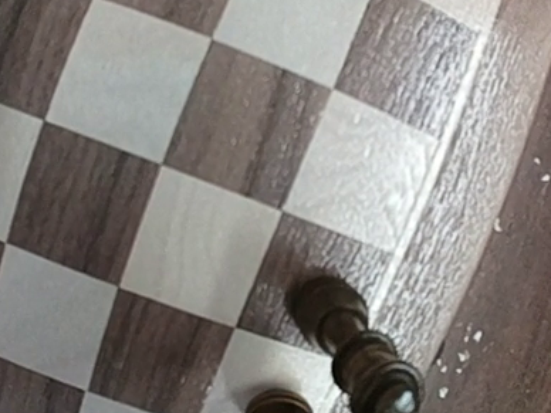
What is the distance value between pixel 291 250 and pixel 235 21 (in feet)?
0.178

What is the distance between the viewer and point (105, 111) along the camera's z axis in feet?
0.332

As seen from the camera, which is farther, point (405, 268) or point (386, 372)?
point (405, 268)

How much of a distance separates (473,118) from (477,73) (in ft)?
0.039

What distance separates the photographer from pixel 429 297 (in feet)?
0.391

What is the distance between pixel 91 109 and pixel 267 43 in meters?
0.042

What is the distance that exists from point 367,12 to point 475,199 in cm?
5.5

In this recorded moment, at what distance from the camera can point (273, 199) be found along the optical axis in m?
0.109

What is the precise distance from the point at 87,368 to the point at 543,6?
155 mm

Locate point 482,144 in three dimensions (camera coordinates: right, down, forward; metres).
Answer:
(0.053, -0.016, 0.115)

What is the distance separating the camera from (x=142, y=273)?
0.108 m

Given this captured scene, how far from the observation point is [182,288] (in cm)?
11.0

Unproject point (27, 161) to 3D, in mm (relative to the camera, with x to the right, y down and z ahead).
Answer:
(-57, -11, 100)

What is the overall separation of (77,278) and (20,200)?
0.90 inches

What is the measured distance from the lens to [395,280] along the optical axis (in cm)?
11.7

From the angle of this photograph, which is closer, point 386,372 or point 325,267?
point 386,372

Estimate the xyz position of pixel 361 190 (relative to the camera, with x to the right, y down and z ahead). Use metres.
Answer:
(0.020, -0.004, 0.112)

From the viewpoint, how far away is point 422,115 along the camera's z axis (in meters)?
0.111

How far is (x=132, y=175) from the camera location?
10.4 cm

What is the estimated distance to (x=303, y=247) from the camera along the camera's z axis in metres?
0.112
